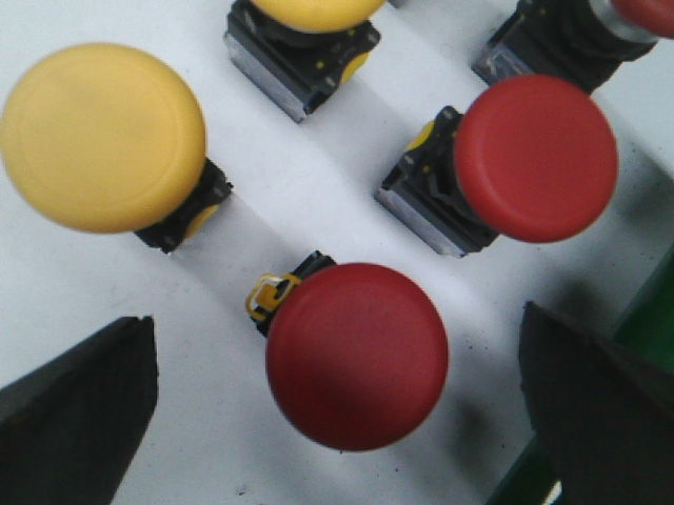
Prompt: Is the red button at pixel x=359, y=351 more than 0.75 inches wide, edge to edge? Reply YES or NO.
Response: YES

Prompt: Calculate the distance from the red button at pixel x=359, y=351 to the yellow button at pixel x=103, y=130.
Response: ~2.6 inches

